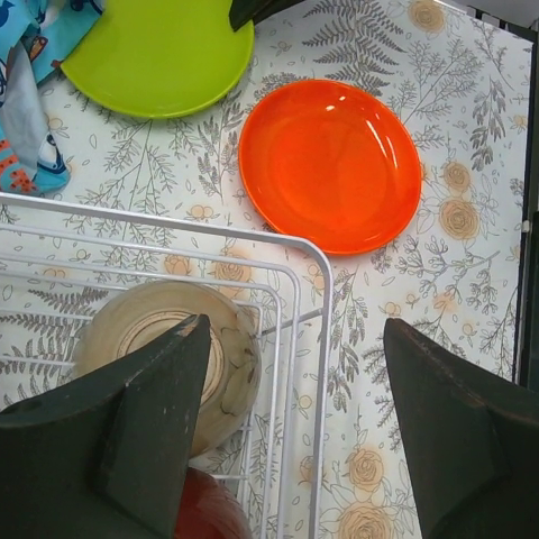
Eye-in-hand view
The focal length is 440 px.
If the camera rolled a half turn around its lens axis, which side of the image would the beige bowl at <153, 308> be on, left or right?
right

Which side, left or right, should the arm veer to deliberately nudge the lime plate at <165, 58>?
left

